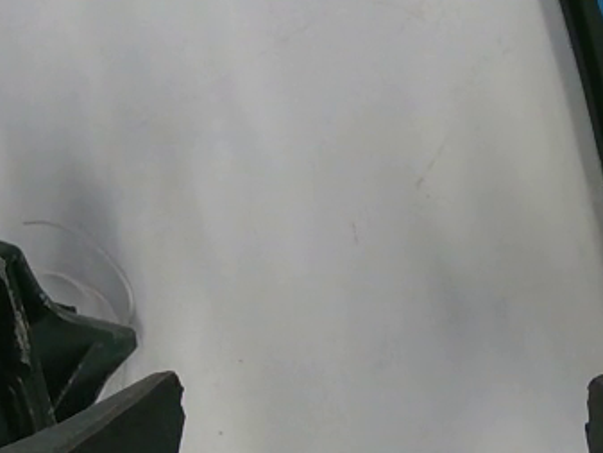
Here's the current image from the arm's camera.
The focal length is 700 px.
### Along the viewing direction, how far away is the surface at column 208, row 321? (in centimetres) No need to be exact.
The surface at column 208, row 321 has a depth from the camera of 37 cm.

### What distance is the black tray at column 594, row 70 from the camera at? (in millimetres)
The range from the camera to the black tray at column 594, row 70 is 278 mm.

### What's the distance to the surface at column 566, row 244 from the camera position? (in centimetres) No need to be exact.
From the lens, the surface at column 566, row 244 is about 30 cm away.

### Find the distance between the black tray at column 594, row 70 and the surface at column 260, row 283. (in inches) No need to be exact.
From the black tray at column 594, row 70 to the surface at column 260, row 283 it is 7 in.

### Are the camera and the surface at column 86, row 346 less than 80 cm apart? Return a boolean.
True

